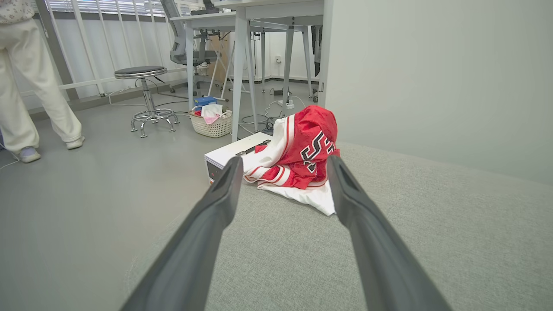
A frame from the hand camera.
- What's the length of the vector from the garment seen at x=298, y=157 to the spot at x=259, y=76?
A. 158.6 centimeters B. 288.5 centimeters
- B
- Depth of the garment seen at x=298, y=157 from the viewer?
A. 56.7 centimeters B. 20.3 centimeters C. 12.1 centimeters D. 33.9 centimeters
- D
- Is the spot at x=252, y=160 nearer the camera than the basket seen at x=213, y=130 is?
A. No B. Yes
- B
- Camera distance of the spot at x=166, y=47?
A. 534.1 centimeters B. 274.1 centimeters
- B
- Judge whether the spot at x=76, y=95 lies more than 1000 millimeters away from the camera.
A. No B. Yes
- B
